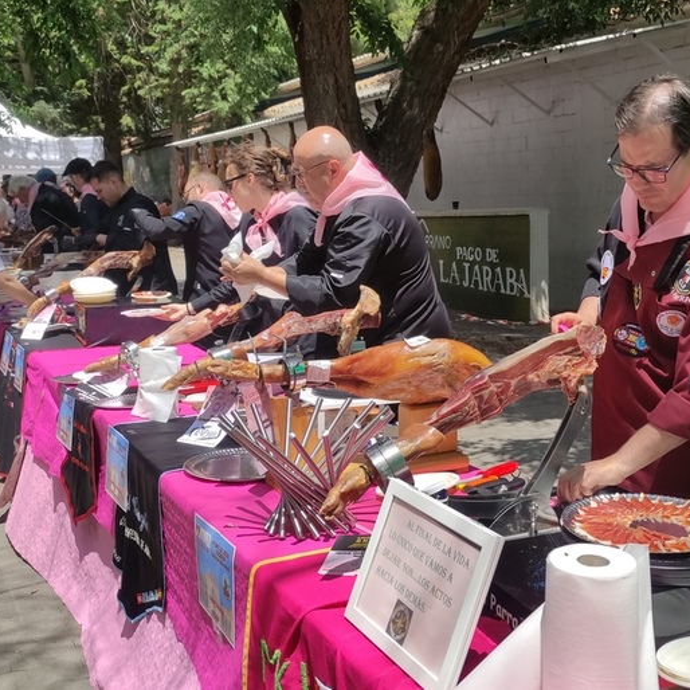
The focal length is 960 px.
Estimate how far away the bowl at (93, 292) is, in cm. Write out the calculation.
Edges: (71, 289), (117, 289)
Real size ≈ 22.2 cm
Apparent size = 117 − 71 = 46 px
Depth = focal length × real size ÷ apparent size = 960 × 22.2 ÷ 46 = 463.3 cm
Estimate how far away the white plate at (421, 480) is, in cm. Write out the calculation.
Edges: (376, 488), (458, 483)
Real size ≈ 18.7 cm
Apparent size = √((458 − 376)² + (488 − 483)²) = 82 px
Depth = focal length × real size ÷ apparent size = 960 × 18.7 ÷ 82 = 218.9 cm
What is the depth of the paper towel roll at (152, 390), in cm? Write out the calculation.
Edges: (158, 346), (153, 421)
Real size ≈ 24.0 cm
Apparent size = √((158 − 153)² + (421 − 346)²) = 75 px
Depth = focal length × real size ÷ apparent size = 960 × 24.0 ÷ 75 = 307.2 cm
